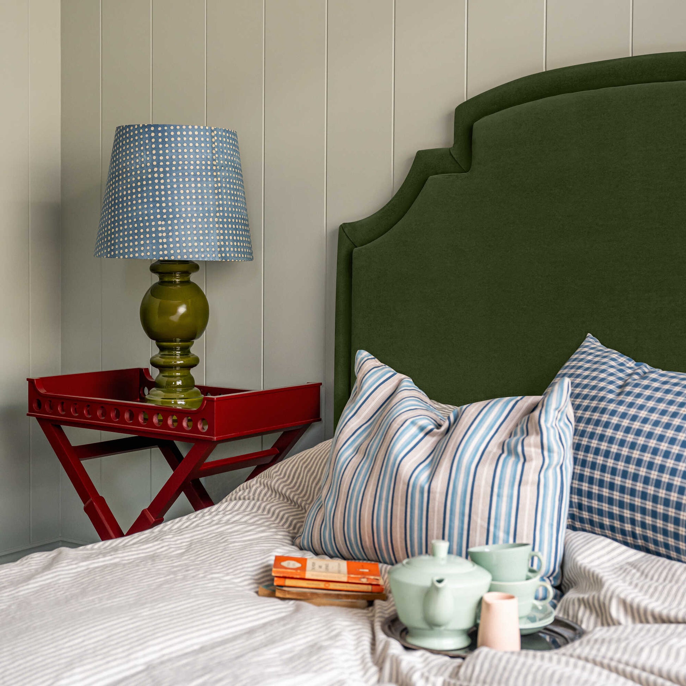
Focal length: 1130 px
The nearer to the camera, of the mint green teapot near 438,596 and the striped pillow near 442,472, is the mint green teapot.
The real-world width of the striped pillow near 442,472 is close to 0.41 m.
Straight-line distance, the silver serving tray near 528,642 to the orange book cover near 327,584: 0.35 m.
